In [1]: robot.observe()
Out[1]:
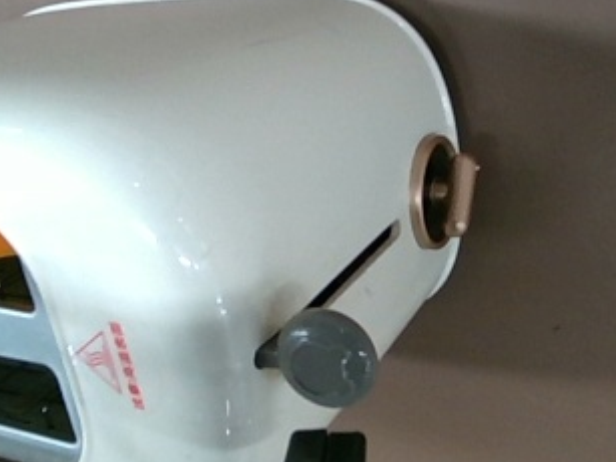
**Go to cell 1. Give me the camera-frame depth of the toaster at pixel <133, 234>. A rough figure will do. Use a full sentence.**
The camera is separated from the toaster at pixel <133, 234> by 17cm.

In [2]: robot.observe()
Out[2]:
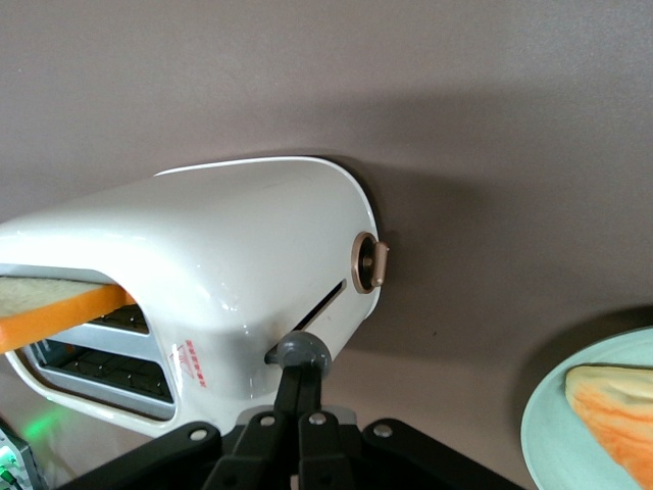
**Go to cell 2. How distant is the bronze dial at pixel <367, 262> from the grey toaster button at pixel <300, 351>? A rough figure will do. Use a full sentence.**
Between the grey toaster button at pixel <300, 351> and the bronze dial at pixel <367, 262>, the distance is 11cm.

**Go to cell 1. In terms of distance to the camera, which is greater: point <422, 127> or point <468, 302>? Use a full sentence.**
Of point <422, 127> and point <468, 302>, the camera is farther from point <468, 302>.

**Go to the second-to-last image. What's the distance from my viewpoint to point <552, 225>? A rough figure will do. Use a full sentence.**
Point <552, 225> sits 29cm from the camera.

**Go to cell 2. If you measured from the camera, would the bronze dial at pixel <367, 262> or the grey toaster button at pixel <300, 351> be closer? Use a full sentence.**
Looking at the bronze dial at pixel <367, 262> and the grey toaster button at pixel <300, 351>, the camera sits closer to the grey toaster button.

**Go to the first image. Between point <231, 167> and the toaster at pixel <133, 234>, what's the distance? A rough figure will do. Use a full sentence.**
The direct distance between point <231, 167> and the toaster at pixel <133, 234> works out to 3cm.

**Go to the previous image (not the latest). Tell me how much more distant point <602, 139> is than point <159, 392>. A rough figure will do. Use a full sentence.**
Point <602, 139> is more remote from the camera than point <159, 392> by 9cm.

